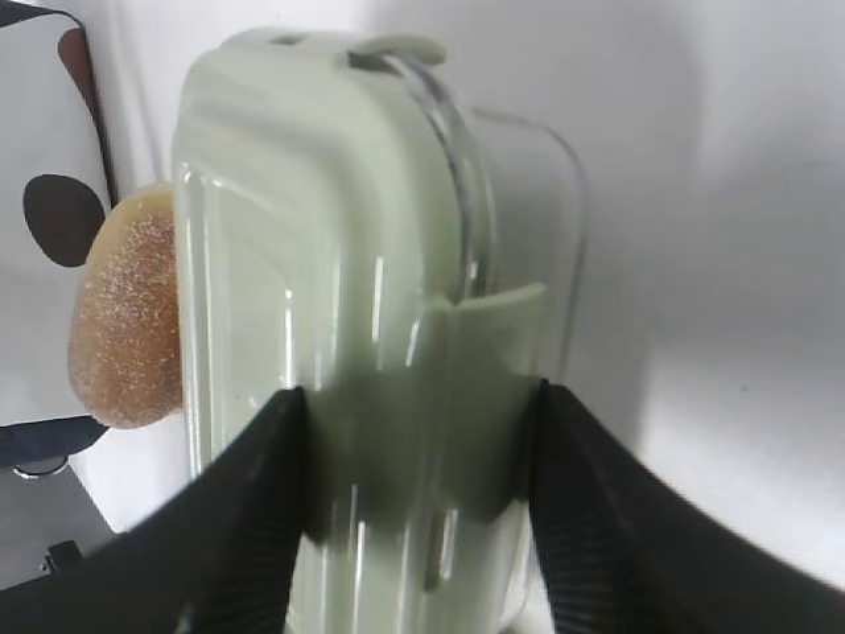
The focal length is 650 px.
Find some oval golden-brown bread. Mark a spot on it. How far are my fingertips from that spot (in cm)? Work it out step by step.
Where the fingertips would meet: at (419, 428), depth ≈ 12.1 cm
Oval golden-brown bread: at (124, 330), depth ≈ 24.3 cm
Ahead = object depth - fingertip depth = 24.3 - 12.1 = 12.2 cm
Right of the fingertips ≈ -11.1 cm
Down from the fingertips ≈ -1.1 cm
Straight-line distance = sqrt(ahead^2 + right^2 + down^2) = sqrt(12.2^2 + (-11.1)^2 + (-1.1)^2) = 16.5 cm
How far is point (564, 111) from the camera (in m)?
0.140
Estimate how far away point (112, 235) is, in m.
0.245
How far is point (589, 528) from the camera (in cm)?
8.2
